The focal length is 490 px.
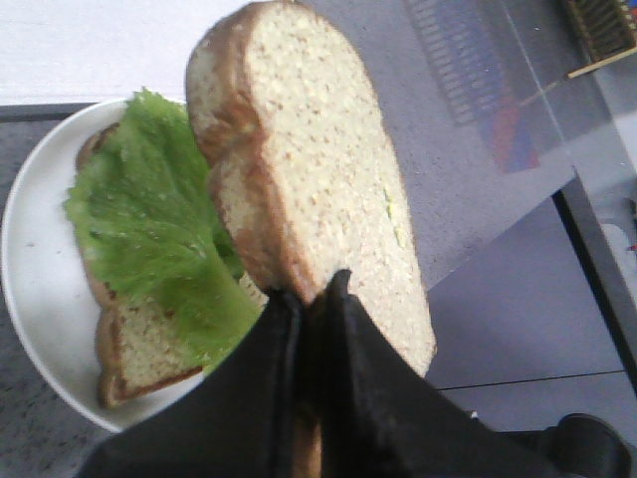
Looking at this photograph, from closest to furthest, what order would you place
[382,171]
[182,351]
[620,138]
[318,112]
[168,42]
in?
[318,112] → [382,171] → [182,351] → [168,42] → [620,138]

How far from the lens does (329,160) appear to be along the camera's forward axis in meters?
0.14

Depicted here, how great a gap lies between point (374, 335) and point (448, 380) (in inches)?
50.05

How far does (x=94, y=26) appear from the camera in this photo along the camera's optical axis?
0.28m

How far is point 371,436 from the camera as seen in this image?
65mm

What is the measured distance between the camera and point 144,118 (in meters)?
0.25

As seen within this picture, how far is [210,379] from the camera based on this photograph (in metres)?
0.08

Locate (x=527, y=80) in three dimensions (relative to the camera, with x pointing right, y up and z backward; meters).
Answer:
(0.389, 0.256, -0.922)

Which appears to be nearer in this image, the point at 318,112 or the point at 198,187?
the point at 318,112

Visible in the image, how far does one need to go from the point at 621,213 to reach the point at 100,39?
46.29 inches

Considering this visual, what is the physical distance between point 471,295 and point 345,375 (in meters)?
1.14

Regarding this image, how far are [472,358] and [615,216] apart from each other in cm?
46.0

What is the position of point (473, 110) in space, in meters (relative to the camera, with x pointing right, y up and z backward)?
(0.213, 0.148, -0.679)

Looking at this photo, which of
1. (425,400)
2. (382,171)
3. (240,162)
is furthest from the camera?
(382,171)

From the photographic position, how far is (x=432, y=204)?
1.677 feet

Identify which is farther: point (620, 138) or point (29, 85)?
point (620, 138)

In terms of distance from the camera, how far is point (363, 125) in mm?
157

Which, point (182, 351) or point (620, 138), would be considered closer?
point (182, 351)

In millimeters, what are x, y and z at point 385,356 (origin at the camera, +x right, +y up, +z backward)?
(12, -25, -90)

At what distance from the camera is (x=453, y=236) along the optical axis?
52.0 centimetres

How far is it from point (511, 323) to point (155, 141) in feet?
3.45

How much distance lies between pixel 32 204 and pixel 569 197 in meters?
0.99

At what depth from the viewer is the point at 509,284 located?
43.24 inches
